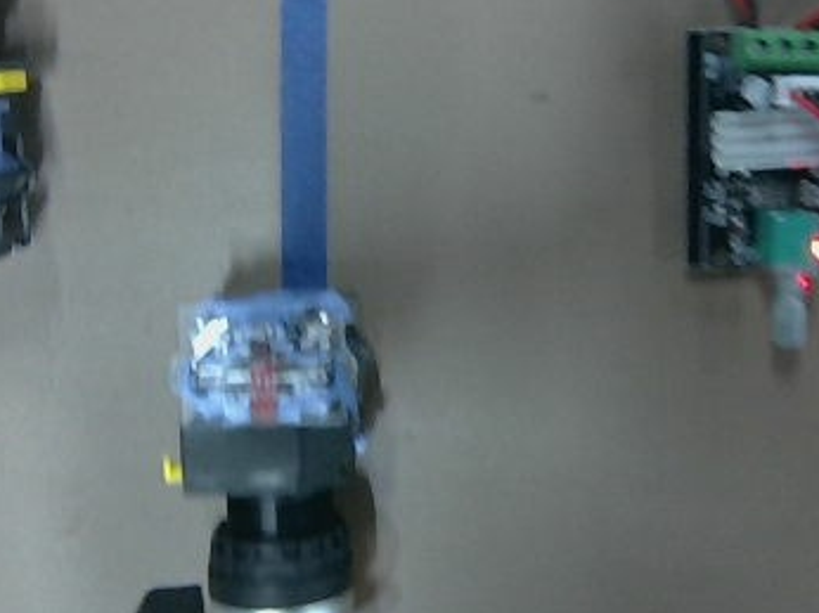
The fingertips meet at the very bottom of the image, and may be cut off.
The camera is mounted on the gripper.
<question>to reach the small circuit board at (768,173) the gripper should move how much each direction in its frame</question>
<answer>2.1 in to the right, 2.3 in up and 3.0 in forward</answer>
